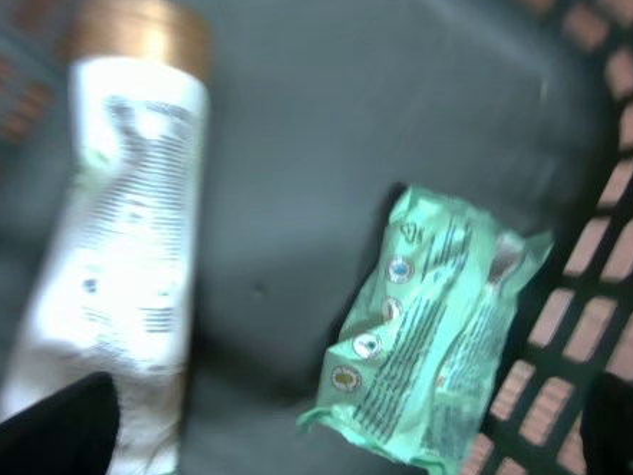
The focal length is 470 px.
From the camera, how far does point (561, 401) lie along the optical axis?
0.173 m

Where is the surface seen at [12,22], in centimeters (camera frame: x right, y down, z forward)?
(-10.1, -7.2, 16.0)

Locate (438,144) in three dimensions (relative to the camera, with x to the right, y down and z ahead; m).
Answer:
(0.061, -0.047, 0.229)

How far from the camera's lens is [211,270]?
0.220 m

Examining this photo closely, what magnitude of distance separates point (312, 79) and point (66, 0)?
10.5 centimetres

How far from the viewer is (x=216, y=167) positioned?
8.79 inches

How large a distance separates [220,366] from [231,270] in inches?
1.75

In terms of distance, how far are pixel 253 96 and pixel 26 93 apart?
92 mm

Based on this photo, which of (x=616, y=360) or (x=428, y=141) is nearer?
(x=616, y=360)

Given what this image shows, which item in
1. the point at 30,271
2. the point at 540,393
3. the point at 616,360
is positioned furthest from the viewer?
the point at 30,271

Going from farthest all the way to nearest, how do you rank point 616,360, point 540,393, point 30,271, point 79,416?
point 30,271 > point 540,393 > point 616,360 > point 79,416

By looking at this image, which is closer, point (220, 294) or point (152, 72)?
point (152, 72)

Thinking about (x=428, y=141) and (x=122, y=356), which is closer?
(x=122, y=356)

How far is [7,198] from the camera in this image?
0.666 ft

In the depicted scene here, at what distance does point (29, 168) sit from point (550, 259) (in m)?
0.238

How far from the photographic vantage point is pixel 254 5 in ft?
0.745

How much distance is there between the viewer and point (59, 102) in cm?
20.1

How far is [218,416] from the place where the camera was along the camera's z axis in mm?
217

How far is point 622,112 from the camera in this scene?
0.211 m

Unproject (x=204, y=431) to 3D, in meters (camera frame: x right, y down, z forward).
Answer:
(-0.051, 0.089, 0.217)

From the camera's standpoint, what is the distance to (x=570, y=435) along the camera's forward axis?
162 millimetres

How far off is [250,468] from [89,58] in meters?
0.186

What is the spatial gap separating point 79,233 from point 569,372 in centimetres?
19.9
